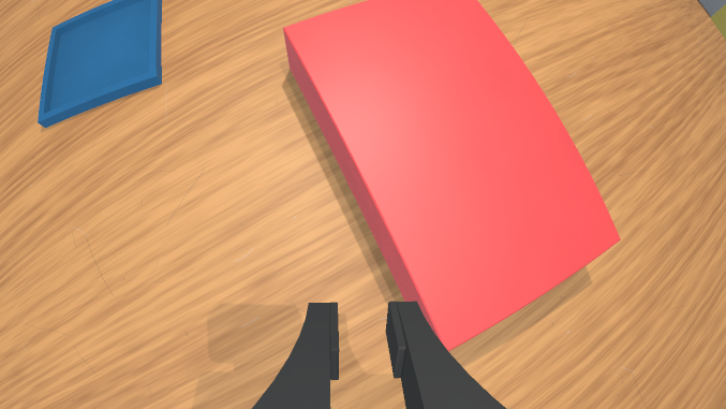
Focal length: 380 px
> aim check on the surface at [243, 336], tolerance 2 in
Answer in JSON.
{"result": false}
> Check the distance from my fingertips to the tray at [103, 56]. Give it in inches. A rough figure will do. Answer in JSON.
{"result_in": 13}
> Before grasping the box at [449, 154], what lateral and vertical alignment move is needed? Give it in inches. A rough figure will do. Answer in JSON. Positive means left and up.
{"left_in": -2, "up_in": 1}
> If I wanted my jaws lined up with the surface at [128, 363], how far would I slide sideways? Give it in inches. A rough figure will do. Answer in JSON. Use signs: + is left.
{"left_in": 6}
> Does the surface at [319, 82] lie left or right of the jaws? Answer in JSON.
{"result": "left"}
> How much should the hand move up or down, in its own frame, to line up with the surface at [128, 363]? Give it in inches. A rough figure will do. Answer in JSON. Count up as positive.
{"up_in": -4}
> Report the distance the surface at [243, 336] lies ahead of the fingertips along the gripper's heading. Give it in inches. A rough figure will do. Answer in JSON.
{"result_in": 4}
> How far ahead of your fingertips is the box, counting only the way the gripper faces? Give it in inches. A rough figure will do. Answer in JSON.
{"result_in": 4}
